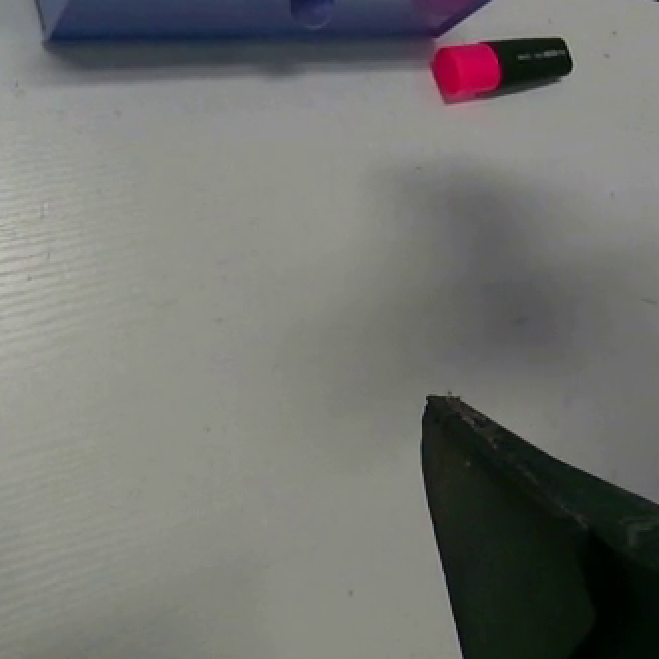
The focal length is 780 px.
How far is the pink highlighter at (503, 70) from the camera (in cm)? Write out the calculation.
Actual span ≈ 2.7 cm
Opposite edges: (499, 43), (507, 92)
Span in the image = √((507 − 499)² + (92 − 43)²) = 50 px
Distance from the camera = focal length × actual span / span in the image = 780 × 2.7 / 50 = 42.1 cm
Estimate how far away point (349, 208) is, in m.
0.376
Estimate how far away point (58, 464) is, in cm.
29.0
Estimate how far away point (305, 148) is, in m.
0.370
